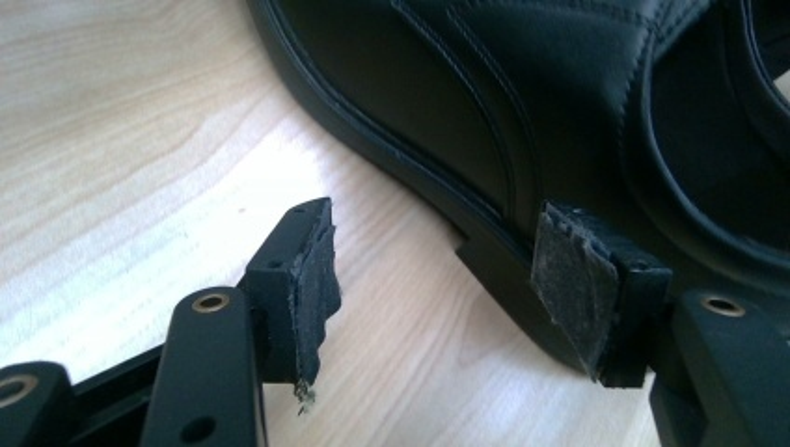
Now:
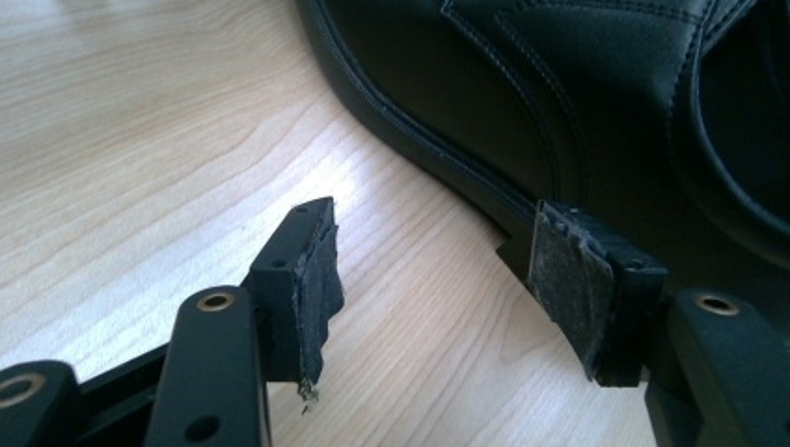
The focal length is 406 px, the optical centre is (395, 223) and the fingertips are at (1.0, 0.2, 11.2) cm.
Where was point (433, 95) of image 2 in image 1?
[386, 93]
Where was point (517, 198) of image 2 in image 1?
[474, 200]
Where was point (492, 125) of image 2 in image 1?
[447, 126]
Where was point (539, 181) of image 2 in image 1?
[494, 183]
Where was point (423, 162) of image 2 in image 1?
[380, 162]
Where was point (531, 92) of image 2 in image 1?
[485, 93]
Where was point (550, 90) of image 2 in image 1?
[503, 92]
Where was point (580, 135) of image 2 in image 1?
[533, 139]
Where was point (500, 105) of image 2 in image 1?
[454, 105]
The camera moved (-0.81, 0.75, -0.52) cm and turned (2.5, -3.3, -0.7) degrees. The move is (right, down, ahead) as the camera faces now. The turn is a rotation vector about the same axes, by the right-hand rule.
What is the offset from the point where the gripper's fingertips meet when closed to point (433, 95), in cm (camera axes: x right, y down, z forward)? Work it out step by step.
Same point in image 1: (386, 93)
Lens distortion: small
Corrected for the turn = (386, 93) rotated by (-2.5, 3.3, 0.7) degrees = (411, 112)
Parallax in x = 411 - 433 = -22 px
Pixels from centre = 411 - 395 = 16 px
Depth = (focal length * move right - pixels from centre * move ahead) / parallax = (406 * (-0.81) - 16 * (-0.52)) / (-22) = (-328.86 - (-8.32)) / (-22) = -320.54 / (-22) = 14.6 cm
Right of the camera = (x - centre x) * depth / focal length = (433 - 395) * 14.6 / 406 = 1.4 cm
Down from the camera = (y - centre y) * depth / focal length = (95 - 223) * 14.6 / 406 = -4.6 cm
Offset = (right, down, depth) - fingertips = (1.4, -4.6, 14.6) - (1.0, 0.2, 11.2) = (0.4, -4.8, 3.4) cm
Is that point where the fingertips would close? no
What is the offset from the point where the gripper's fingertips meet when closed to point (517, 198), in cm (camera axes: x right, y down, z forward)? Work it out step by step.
Same point in image 1: (474, 200)
Lens distortion: small
Corrected for the turn = (474, 200) rotated by (-2.5, 3.3, 0.7) degrees = (499, 219)
Parallax in y = 219 - 198 = 21 px
Pixels from centre = 219 - 223 = -4 px
Depth = (focal length * move down - pixels from centre * move ahead) / parallax = (406 * 0.75 - (-4) * (-0.52)) / 21 = (304.5 - 2.08) / 21 = 302.42 / 21 = 14.4 cm
Right of the camera = (x - centre x) * depth / focal length = (517 - 395) * 14.4 / 406 = 4.3 cm
Down from the camera = (y - centre y) * depth / focal length = (198 - 223) * 14.4 / 406 = -0.9 cm
Offset = (right, down, depth) - fingertips = (4.3, -0.9, 14.4) - (1.0, 0.2, 11.2) = (3.3, -1.1, 3.2) cm
Is that point where the fingertips would close? no
